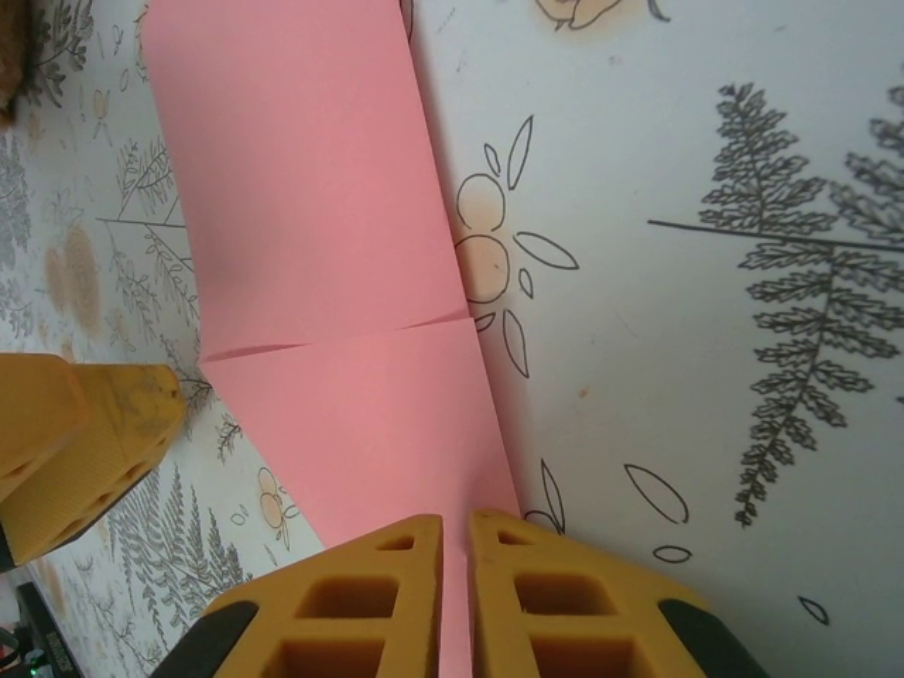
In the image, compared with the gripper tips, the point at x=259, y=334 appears higher.
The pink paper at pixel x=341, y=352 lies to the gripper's left.
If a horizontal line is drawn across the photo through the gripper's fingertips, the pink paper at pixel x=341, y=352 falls above it.
